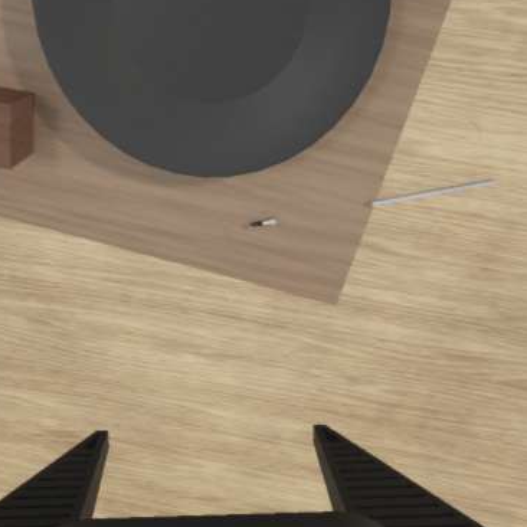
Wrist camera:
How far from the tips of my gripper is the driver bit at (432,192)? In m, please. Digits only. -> 0.268
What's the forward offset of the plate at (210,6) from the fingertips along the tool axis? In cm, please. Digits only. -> 21.4
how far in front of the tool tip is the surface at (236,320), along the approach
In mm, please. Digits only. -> 261
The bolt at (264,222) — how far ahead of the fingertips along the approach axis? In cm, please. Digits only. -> 23.7
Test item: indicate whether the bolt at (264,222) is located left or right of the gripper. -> right
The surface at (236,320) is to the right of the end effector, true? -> Yes
